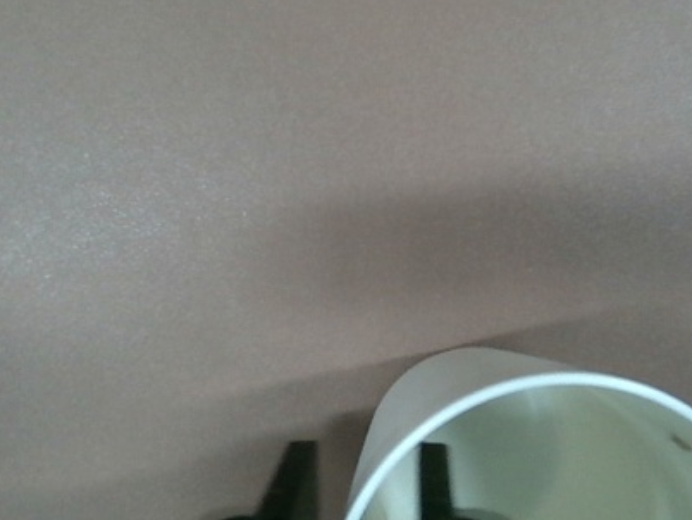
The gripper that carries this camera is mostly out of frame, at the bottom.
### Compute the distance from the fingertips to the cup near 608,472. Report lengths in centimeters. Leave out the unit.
6.6

